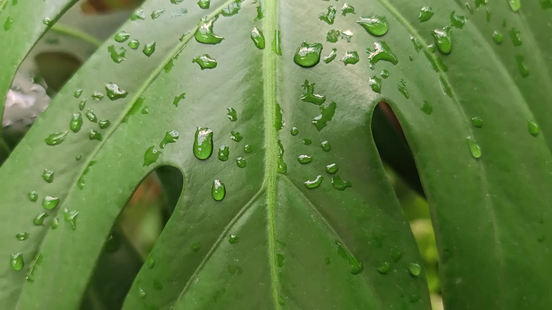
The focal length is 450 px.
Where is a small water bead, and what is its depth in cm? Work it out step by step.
Position in the image: (374, 25)
Opposite edges: (357, 20), (388, 29)
Apparent span = sqrt((388 - 357)**2 + (29 - 20)**2) = 32 px
Actual span ~ 1.0 cm
Distance = focal length * actual span / apparent span = 450 * 1.0 / 32 = 14.1 cm
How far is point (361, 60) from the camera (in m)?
0.134
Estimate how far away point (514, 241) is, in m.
0.137
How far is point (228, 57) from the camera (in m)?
0.137
